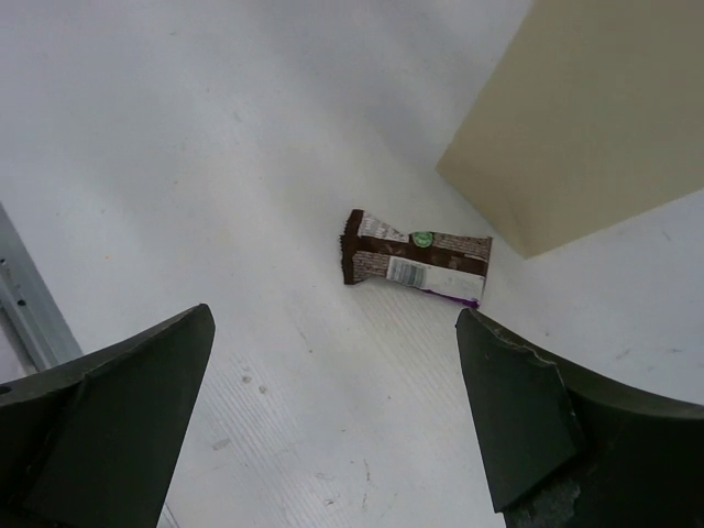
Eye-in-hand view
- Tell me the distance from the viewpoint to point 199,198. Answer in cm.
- about 36.7 cm
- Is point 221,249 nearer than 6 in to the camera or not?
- no
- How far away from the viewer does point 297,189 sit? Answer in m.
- about 0.369 m
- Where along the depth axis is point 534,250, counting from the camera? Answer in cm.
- about 33.5 cm
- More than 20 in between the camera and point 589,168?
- no
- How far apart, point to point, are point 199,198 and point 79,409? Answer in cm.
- about 31.2 cm
